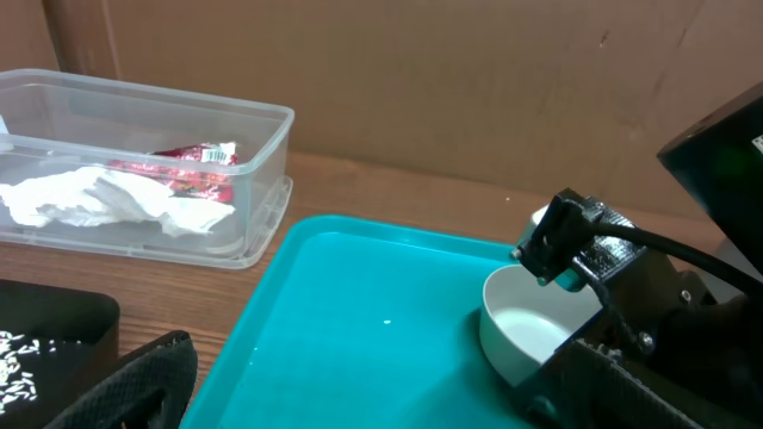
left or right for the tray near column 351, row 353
Left.
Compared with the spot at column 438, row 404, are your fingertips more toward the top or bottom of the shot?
Top.
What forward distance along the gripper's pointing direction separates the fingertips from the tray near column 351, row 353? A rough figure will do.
6 in.
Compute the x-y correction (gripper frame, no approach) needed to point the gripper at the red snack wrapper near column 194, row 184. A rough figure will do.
Left 6 in, down 2 in.
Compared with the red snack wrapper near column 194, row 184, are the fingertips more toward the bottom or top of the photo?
Bottom.
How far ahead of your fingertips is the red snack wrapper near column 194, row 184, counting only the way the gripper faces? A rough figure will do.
9 in.
